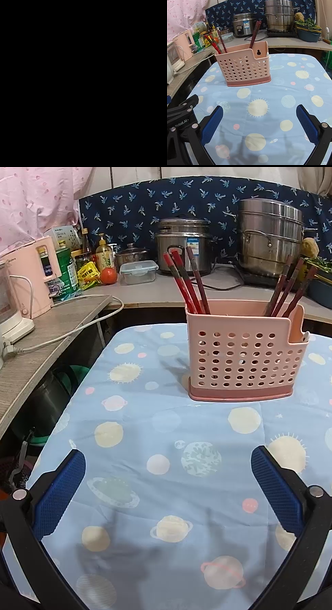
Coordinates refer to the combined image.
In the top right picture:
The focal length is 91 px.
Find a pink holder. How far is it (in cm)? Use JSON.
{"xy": [243, 67], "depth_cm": 30.6}
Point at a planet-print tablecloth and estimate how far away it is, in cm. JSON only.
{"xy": [274, 100], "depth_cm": 28.4}
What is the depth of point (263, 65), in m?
0.311
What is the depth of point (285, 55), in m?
0.511
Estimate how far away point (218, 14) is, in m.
0.871
